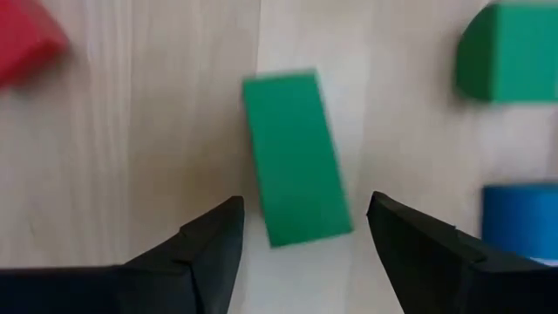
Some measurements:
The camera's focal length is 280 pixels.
| the green rectangular block at pixel (296, 157) - width | 2.8 cm |
| physical length of the green rectangular block at pixel (296, 157) | 6.3 cm |
| depth of the green half-round | 10.6 cm |
| distance from the green half-round at pixel (506, 61) to the blue block at pixel (523, 218) | 6.6 cm |
